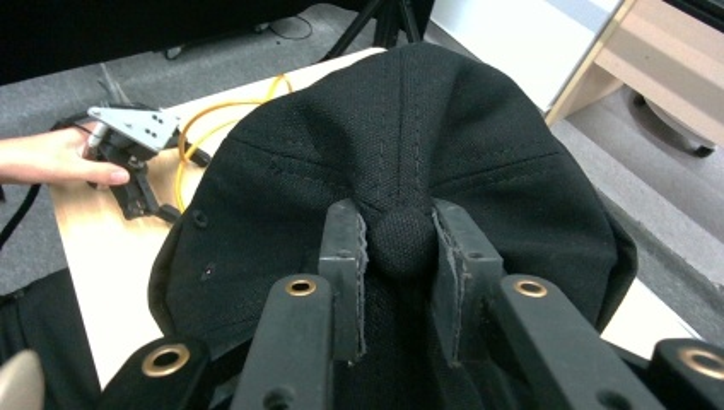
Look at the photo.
> How much further away from here is pixel 186,74 than the cap at 402,144? Give it in inches. Format: JSON
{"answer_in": 56.7}
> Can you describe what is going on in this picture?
A gripper with two dark jaws is pinching the top of a black cap above a light wood table. On the left, a person's hand is on a black and silver device, with a yellow cable beside it. The floor behind the table is covered in grey carpet.
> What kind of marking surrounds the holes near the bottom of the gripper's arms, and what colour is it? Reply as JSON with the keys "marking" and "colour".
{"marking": "metal rings", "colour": "gold"}
> Depth to pixel 513,337, please. Give it in inches. Format: JSON
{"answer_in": 2.4}
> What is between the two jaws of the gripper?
The top of a black cap is between the jaws.
> How much extra distance from the camera does pixel 263,127 have compared with pixel 572,253? Give it in inches. Format: JSON
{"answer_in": 0.8}
